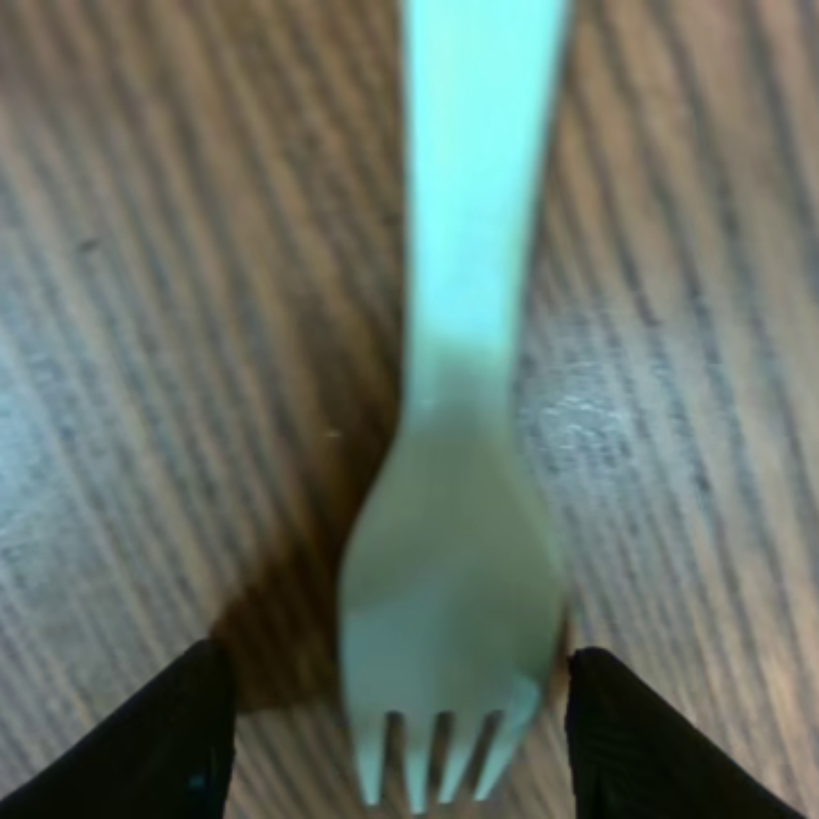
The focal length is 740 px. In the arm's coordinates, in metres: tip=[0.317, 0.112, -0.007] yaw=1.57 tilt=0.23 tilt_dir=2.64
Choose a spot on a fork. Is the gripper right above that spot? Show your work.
Fork: pixel (451, 592)
Where the gripper would land: (396, 660)
Offset right in the picture ≈ 0.007 m
Offset up in the picture ≈ 0.010 m
Picture right, in the arm's axes = (cos(yaw), sin(yaw)) = (cos(1.57), sin(1.57)) = (0.001, 1.000)
Picture up, in the arm's axes = (-sin(yaw), cos(yaw)) = (-1.000, 0.001)
Move = offset right · picture right + offset up · picture up = 0.007 · (0.001, 1.000) + 0.010 · (-1.000, 0.001) = (-0.010, 0.007) m
New position = tip + move = (0.317, 0.112) + (-0.010, 0.007) = (0.307, 0.119) m
Length of the move = √((-0.010)² + 0.007²) = 0.012 m
Lined up (within 0.02 m)? 0.012 < 0.02, so yes
